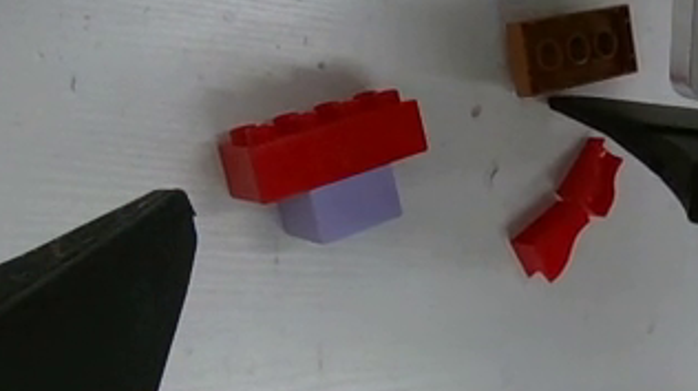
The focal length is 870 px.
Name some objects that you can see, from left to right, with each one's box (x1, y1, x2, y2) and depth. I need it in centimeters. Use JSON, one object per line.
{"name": "red toy block", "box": [219, 91, 429, 205], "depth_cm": 27.9}
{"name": "purple toy block", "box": [278, 168, 402, 245], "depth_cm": 29.2}
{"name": "brown toy block", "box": [506, 7, 638, 97], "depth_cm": 36.8}
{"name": "red plastic toy piece", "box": [510, 201, 592, 283], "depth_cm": 36.2}

